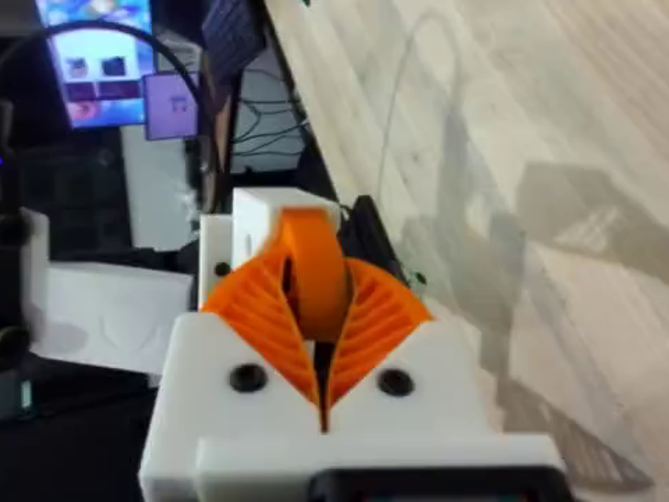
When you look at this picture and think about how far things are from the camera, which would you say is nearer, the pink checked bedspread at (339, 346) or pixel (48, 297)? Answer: I don't see any pink checked bedspread in this image.
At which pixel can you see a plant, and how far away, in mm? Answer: This photo doesn't show any plant.
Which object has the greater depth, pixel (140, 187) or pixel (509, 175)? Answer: Pixel (140, 187).
